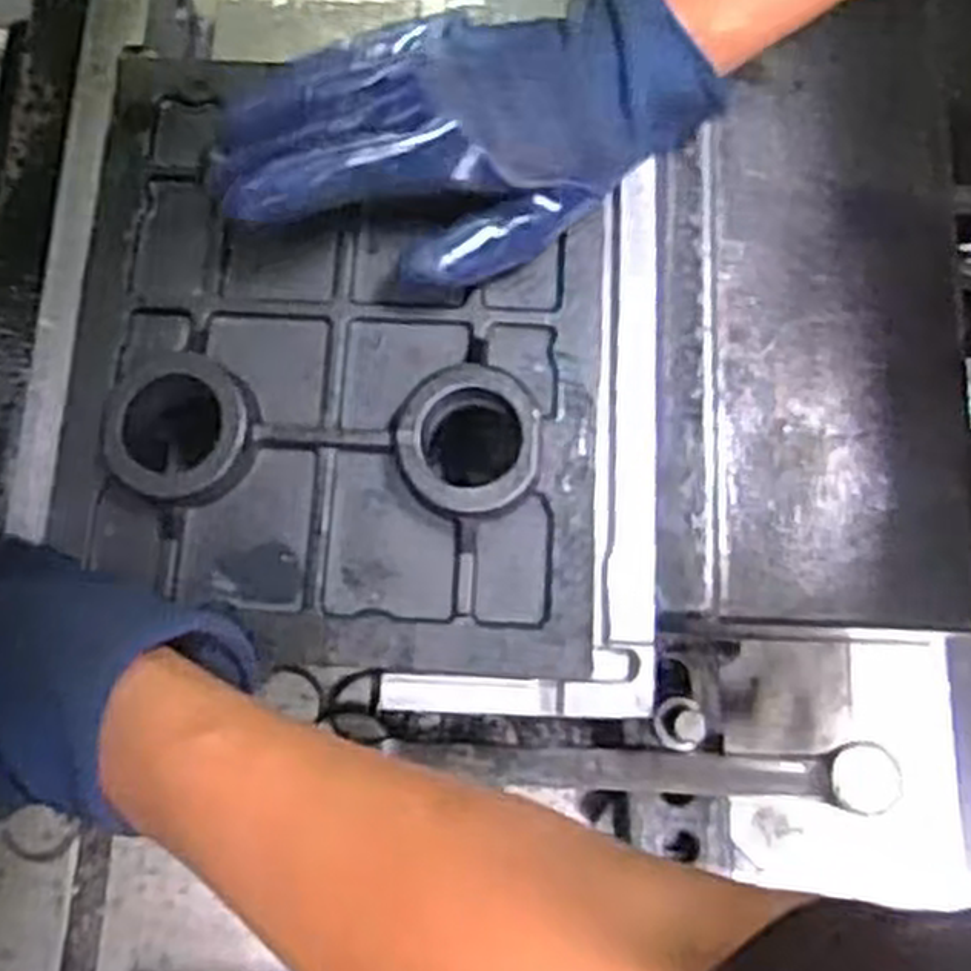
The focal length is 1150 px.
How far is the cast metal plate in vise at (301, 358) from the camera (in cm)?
45.5
